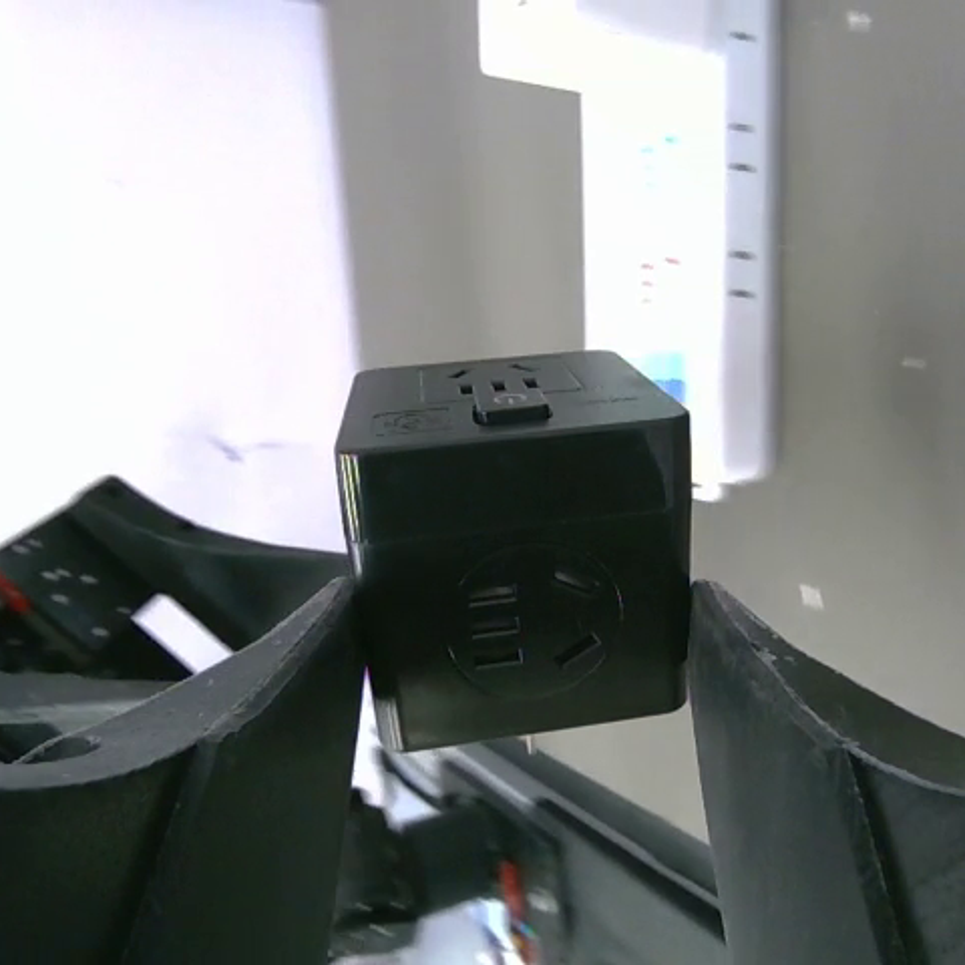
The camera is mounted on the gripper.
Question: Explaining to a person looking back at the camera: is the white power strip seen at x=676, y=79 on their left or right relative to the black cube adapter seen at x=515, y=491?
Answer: left

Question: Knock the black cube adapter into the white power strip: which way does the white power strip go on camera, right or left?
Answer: right

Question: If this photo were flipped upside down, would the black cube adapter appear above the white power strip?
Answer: yes

